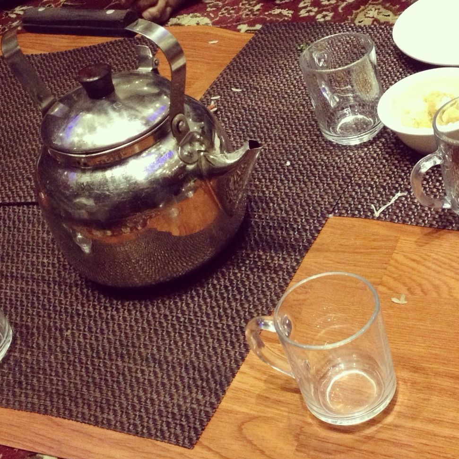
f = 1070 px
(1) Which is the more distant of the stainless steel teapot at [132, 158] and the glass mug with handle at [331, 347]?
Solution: stainless steel teapot
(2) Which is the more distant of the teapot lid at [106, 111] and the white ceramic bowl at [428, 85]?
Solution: white ceramic bowl
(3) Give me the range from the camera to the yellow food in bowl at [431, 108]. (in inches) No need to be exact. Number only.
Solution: 38
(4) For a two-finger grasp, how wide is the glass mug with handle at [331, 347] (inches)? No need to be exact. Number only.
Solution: 3
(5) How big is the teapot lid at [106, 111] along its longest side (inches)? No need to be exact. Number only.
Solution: 4
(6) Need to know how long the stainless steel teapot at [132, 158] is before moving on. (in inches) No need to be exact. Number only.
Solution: 9
